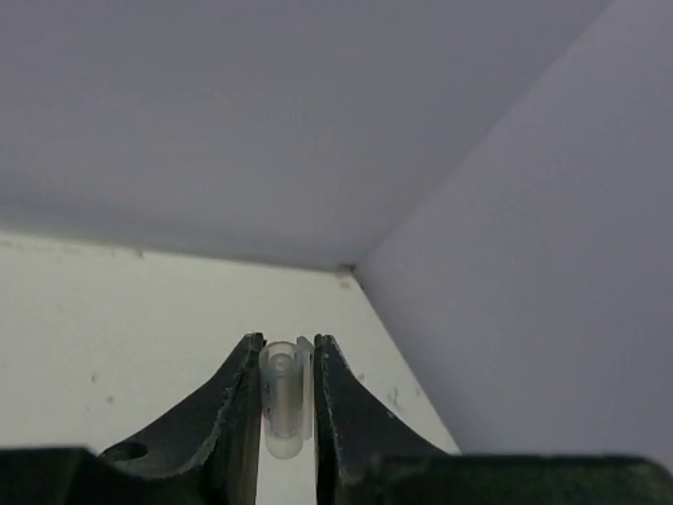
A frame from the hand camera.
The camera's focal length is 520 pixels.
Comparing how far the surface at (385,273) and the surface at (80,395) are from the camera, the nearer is the surface at (80,395).
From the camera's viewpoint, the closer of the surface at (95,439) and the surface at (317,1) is the surface at (95,439).
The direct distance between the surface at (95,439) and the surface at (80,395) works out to 4.4 cm.
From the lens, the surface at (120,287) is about 57.5 cm away.
